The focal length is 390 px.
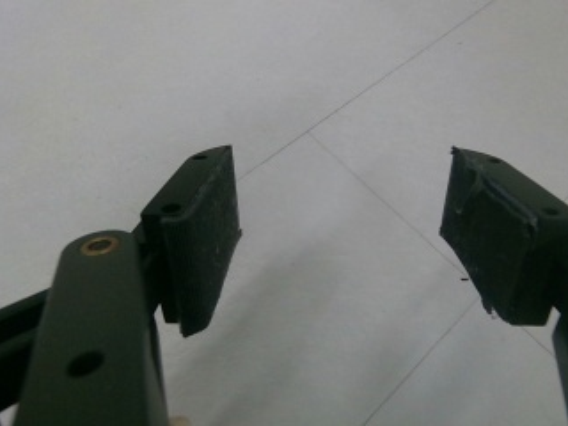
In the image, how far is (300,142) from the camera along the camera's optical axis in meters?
0.159

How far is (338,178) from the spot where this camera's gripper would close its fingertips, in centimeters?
4.5

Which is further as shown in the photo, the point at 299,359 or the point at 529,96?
the point at 529,96

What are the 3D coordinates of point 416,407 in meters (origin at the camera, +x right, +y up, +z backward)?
(0.040, -0.059, -0.113)

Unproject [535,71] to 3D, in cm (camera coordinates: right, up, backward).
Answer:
(11.9, 6.7, -17.2)

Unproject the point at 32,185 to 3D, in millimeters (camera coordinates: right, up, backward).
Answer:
(-96, 11, -155)

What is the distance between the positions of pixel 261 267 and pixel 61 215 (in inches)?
3.05

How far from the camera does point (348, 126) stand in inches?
6.37

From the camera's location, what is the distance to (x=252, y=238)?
0.463ft

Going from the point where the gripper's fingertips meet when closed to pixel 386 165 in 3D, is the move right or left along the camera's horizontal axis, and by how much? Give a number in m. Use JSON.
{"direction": "right", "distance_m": 0.027}

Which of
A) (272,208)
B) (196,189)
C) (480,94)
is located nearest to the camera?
(196,189)

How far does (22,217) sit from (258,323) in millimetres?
97

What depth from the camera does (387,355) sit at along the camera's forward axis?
0.395 ft

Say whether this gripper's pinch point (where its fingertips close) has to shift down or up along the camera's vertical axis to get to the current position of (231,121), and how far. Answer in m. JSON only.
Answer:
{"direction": "up", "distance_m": 0.034}

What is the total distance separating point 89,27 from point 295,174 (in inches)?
5.18

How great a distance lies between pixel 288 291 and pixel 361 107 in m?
0.087

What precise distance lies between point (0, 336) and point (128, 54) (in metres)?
0.150

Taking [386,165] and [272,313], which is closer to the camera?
[272,313]

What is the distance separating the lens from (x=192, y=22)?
0.195 meters

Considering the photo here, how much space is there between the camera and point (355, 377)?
0.388 feet

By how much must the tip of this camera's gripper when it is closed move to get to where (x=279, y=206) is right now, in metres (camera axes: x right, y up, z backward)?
(-0.015, -0.002, -0.039)

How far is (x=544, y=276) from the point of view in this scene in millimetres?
73

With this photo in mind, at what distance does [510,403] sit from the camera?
0.112 metres

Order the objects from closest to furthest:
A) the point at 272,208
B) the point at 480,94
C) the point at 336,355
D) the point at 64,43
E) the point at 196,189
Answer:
the point at 196,189, the point at 336,355, the point at 272,208, the point at 480,94, the point at 64,43

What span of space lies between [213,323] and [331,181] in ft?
0.221

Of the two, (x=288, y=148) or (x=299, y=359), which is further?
(x=288, y=148)

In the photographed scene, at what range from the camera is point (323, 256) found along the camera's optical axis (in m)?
0.137
